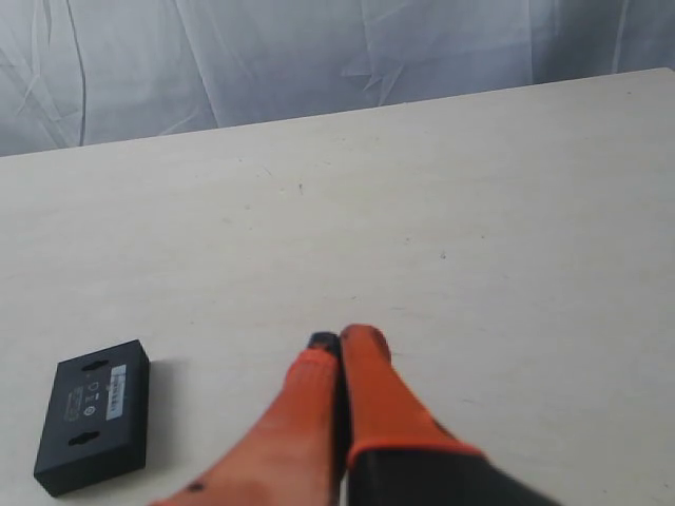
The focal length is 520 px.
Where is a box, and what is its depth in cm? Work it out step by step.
Pixel: (93, 416)
Opposite edges: (45, 416), (146, 420)
Size in the image = sqrt((146 - 45)^2 + (420 - 416)^2) = 101 px
Real size: about 5.8 cm
Depth = focal length * real size / size in the image = 520 * 5.8 / 101 = 29.9 cm
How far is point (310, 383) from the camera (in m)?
0.09
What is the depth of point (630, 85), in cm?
59.8
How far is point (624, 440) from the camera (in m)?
0.27
